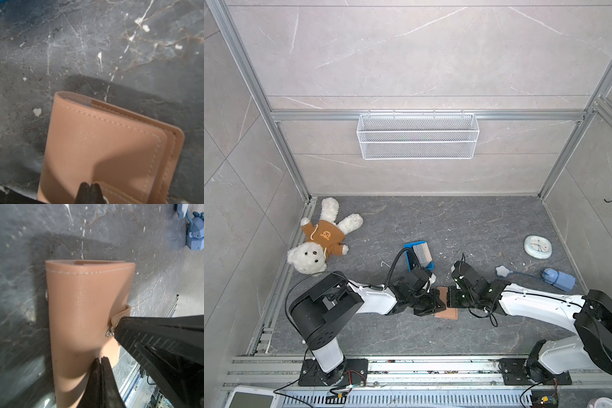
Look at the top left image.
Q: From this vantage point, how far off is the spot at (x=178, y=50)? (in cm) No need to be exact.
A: 10 centimetres
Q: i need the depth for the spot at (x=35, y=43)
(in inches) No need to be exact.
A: 5 inches
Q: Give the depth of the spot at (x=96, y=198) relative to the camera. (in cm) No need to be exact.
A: 8 centimetres
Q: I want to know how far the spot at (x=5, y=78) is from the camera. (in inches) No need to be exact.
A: 6 inches
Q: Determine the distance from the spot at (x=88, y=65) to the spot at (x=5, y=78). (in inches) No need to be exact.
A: 3 inches
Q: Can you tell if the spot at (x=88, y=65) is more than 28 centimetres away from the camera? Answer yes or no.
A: no
